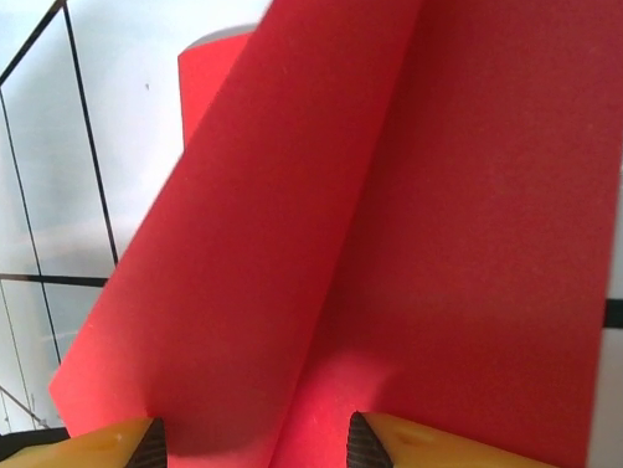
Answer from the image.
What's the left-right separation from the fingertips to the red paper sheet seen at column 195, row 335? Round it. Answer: left: 1 centimeter
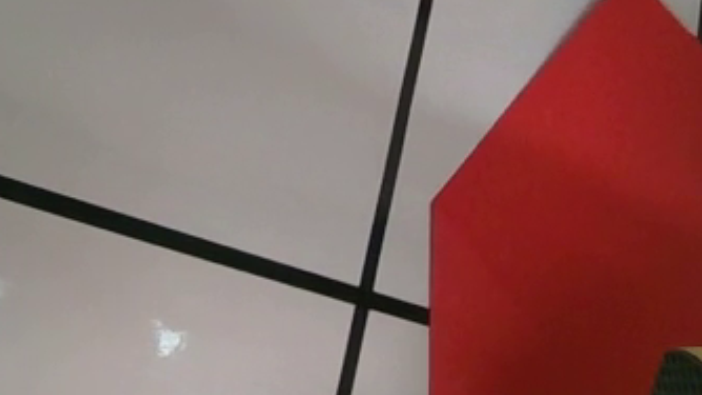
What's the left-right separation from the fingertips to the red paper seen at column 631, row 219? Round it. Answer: right: 10 centimeters
